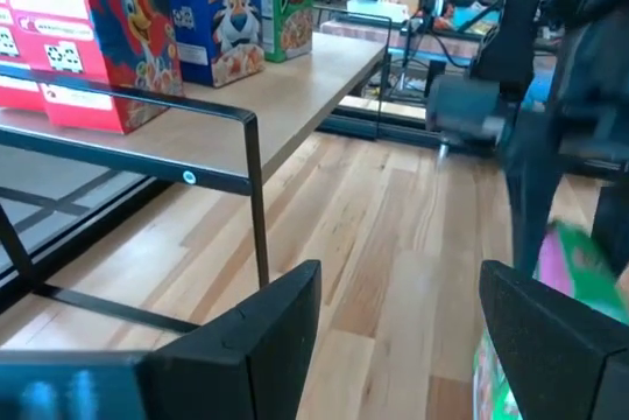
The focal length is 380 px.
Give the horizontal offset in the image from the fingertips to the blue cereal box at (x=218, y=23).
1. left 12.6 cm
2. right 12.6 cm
1
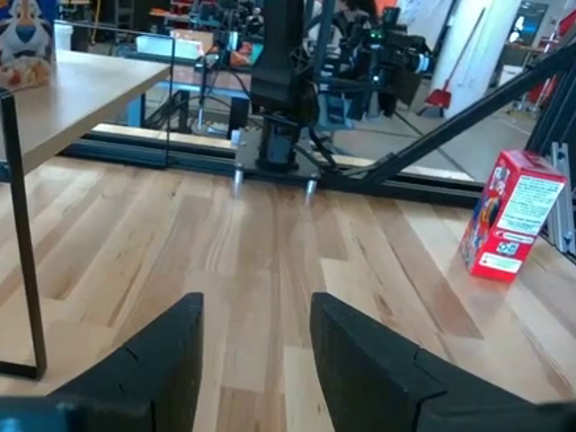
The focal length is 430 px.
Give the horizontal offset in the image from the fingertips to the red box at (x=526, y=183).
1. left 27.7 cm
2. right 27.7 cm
2
